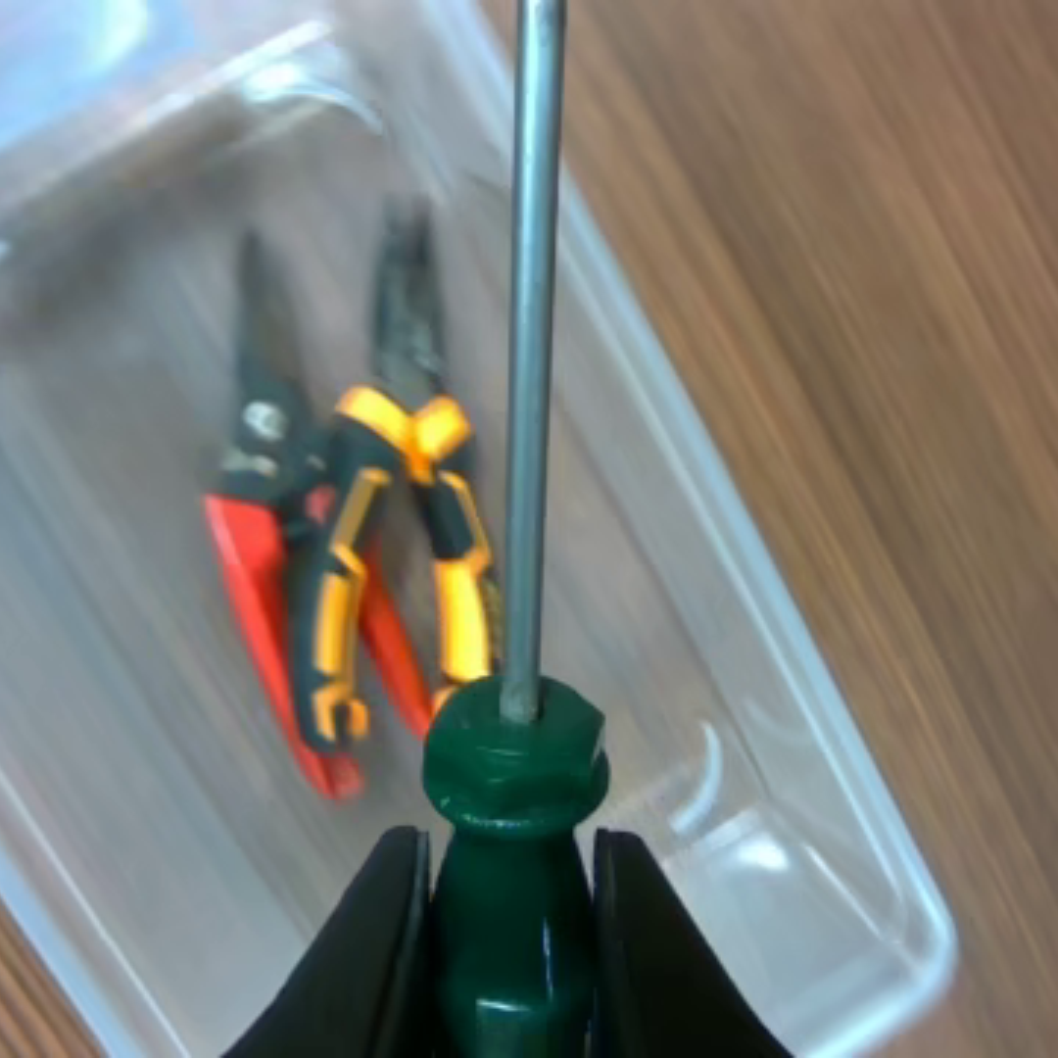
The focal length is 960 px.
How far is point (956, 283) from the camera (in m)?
0.31
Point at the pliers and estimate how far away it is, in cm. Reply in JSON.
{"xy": [310, 474], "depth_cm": 28.6}
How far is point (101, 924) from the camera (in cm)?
31.0
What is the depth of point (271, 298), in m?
0.29
